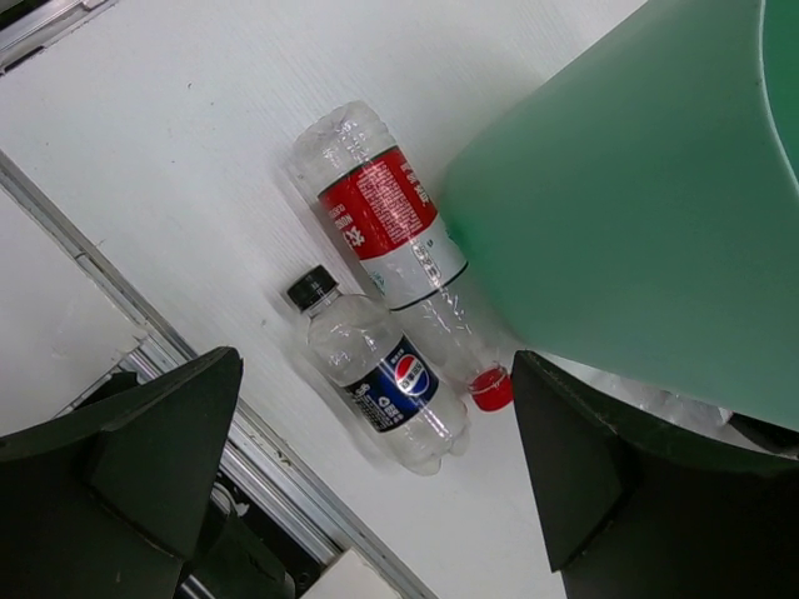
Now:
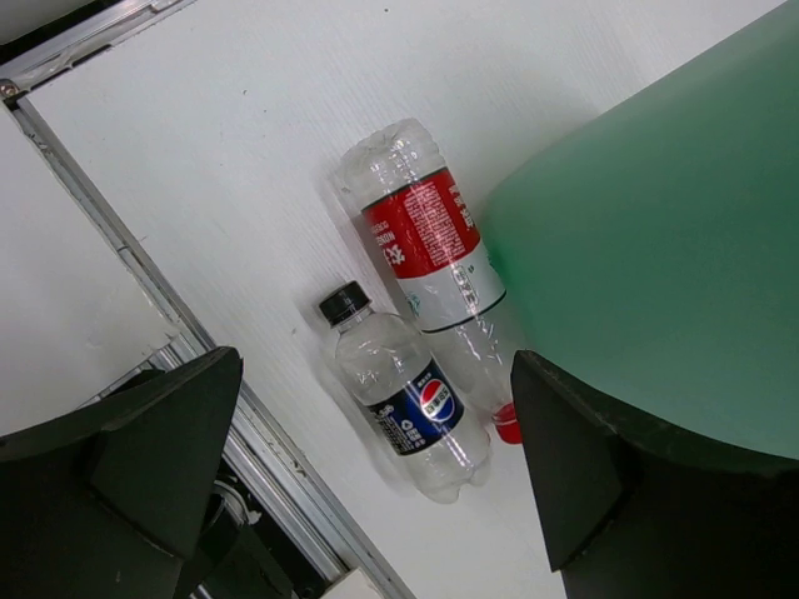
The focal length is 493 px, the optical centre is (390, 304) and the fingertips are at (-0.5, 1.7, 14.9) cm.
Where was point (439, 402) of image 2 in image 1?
[414, 376]
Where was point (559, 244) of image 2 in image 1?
[513, 210]
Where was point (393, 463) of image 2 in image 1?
[374, 441]
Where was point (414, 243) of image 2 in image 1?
[372, 223]
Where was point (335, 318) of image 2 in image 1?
[304, 303]
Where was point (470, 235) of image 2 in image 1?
[427, 210]
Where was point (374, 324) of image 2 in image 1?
[343, 306]
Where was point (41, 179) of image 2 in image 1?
out of view
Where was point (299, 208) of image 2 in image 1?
[256, 198]
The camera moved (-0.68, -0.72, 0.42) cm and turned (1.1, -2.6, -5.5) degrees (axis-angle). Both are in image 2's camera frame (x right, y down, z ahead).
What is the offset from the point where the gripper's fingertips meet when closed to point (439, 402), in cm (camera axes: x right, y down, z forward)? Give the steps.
In image 1: (414, 376)
Lens distortion: small
With the camera's turn undone = (414, 376) rotated by (-1.1, 2.6, 5.5) degrees = (429, 389)
Disparity in y = 389 − 402 = -13 px
Pixels from centre = 389 − 304 = 85 px
Depth = (focal length × move down − pixels from centre × move ahead) ÷ disparity = (493 × (-0.72) − 85 × 0.42) ÷ (-13) = (-354.96 − 35.7) ÷ (-13) = -390.66 ÷ (-13) = 30.1 cm
Right of the camera = (x − centre x) × depth ÷ focal length = (439 − 390) × 30.1 ÷ 493 = 3.0 cm
Down from the camera = (y − centre y) × depth ÷ focal length = (402 − 304) × 30.1 ÷ 493 = 6.0 cm
From the fingertips = (right, down, depth) − fingertips = (3.0, 6.0, 30.1) − (-0.5, 1.7, 14.9) = (3.5, 4.3, 15.2) cm
If I closed now, would that point be between the fingertips? no
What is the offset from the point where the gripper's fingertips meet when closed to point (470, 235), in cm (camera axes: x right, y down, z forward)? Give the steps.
In image 1: (427, 210)
Lens distortion: small
With the camera's turn undone = (427, 210) rotated by (-1.1, 2.6, 5.5) degrees = (458, 224)
Disparity in x = 458 − 470 = -12 px
Pixels from centre = 458 − 390 = 68 px
Depth = (focal length × move right − pixels from centre × move ahead) ÷ disparity = (493 × (-0.68) − 68 × 0.42) ÷ (-12) = (-335.24 − 28.56) ÷ (-12) = -363.8 ÷ (-12) = 30.3 cm
Right of the camera = (x − centre x) × depth ÷ focal length = (470 − 390) × 30.3 ÷ 493 = 4.9 cm
Down from the camera = (y − centre y) × depth ÷ focal length = (235 − 304) × 30.3 ÷ 493 = -4.2 cm
From the fingertips = (right, down, depth) − fingertips = (4.9, -4.2, 30.3) − (-0.5, 1.7, 14.9) = (5.4, -5.9, 15.4) cm
If I closed now, would that point be between the fingertips? no
